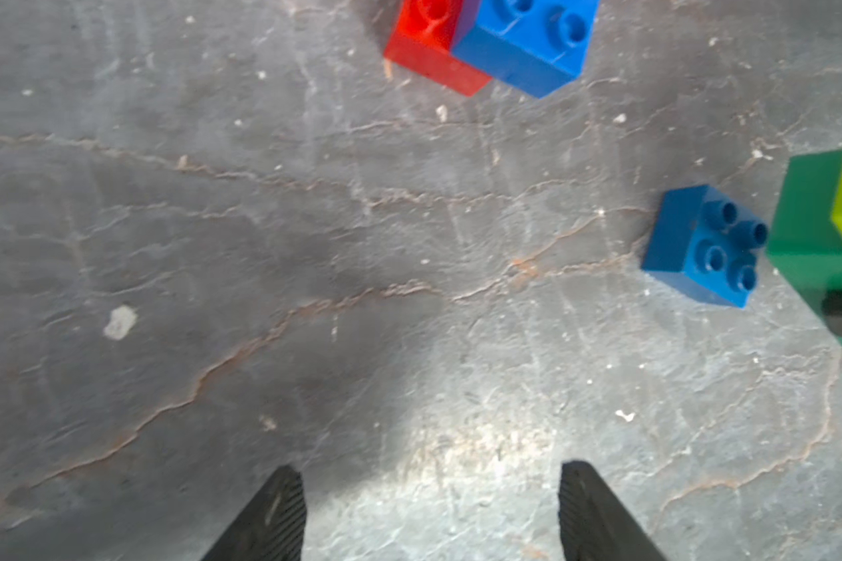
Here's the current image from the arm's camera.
How far sideways, vertically and forward or back is the red brick at pixel (431, 3) from the tool tip?
=> To get to the red brick at pixel (431, 3): 0.1 cm right, 8.7 cm up and 7.5 cm forward.
how far forward must the claw go to be level with the small blue brick at pixel (703, 246)
=> Close to 7.5 cm.
How far does the hand need to go straight ahead to be even with the dark green bar?
=> About 4.7 cm, forward only.
Q: lateral offset of the small blue brick at pixel (703, 246) from the end effector's fingertips.
=> 9.6 cm right or so.
What lateral offset do the fingertips have to make up to be aligned with the dark green bar?
=> Something like 10.5 cm right.
